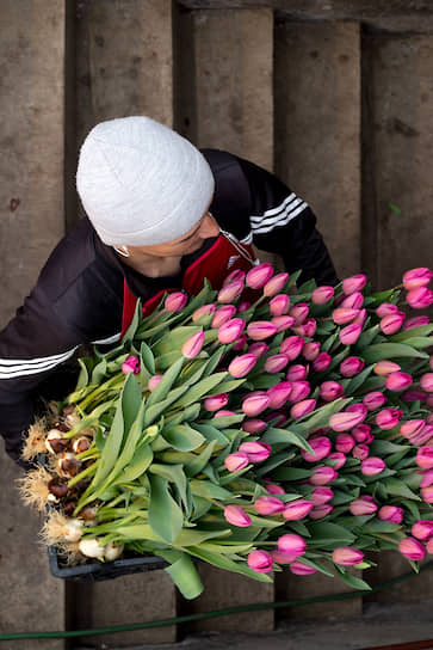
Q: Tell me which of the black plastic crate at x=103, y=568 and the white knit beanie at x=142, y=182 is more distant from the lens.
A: the black plastic crate
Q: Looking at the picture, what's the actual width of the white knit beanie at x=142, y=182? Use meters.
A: 0.21 metres
